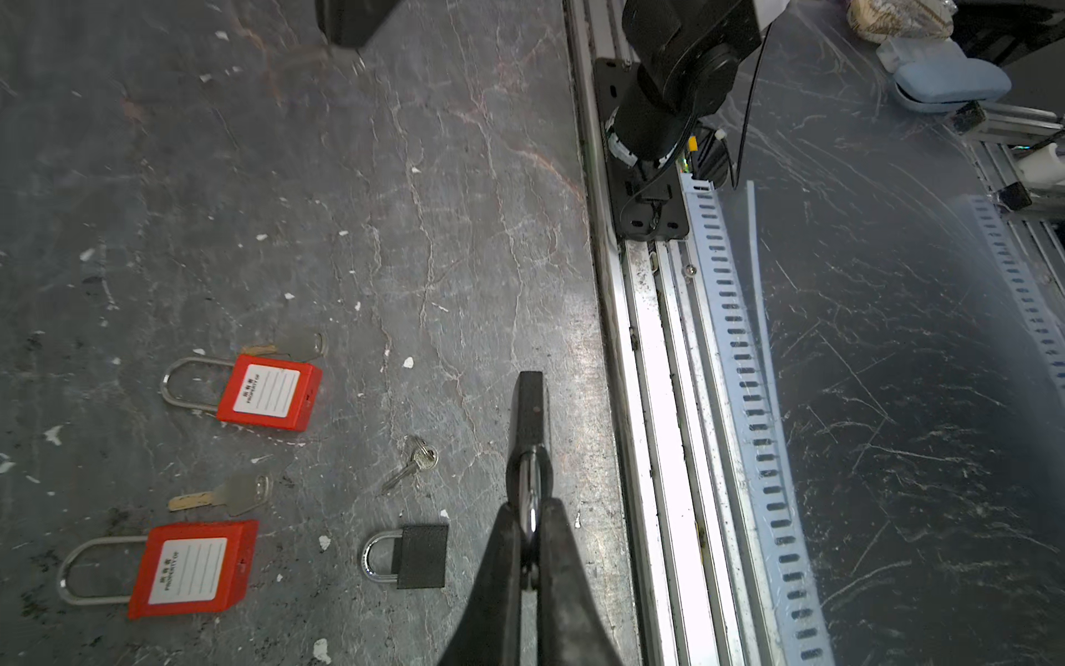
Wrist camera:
Roughly how long would you say the red plastic padlock seen at (271, 389) is? Round it.
Answer:
0.10 m
how far is the small key seen at (242, 493) from the red plastic padlock seen at (271, 389) in real life
Round it.
Answer:
0.06 m
Checking: how far is the red plastic padlock seen at (271, 389) from my camera right now? Round it.
Answer:
0.23 m
